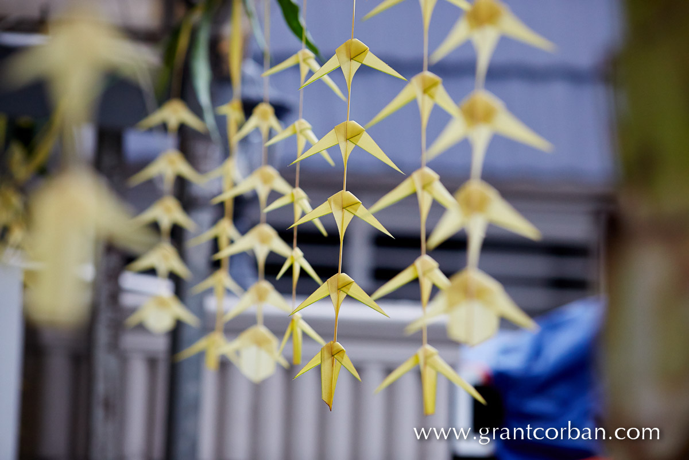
[request] What distance separates the vertical hanging string near (424, 127) from the camera? Give it in cm.
[reply] 63.8 centimetres
